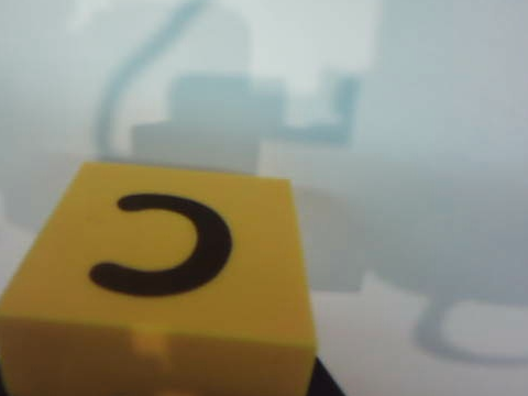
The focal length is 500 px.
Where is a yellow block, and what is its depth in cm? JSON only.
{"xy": [156, 300], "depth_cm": 8.0}
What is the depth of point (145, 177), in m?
0.113
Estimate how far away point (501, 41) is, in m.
0.113
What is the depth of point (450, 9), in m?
0.111
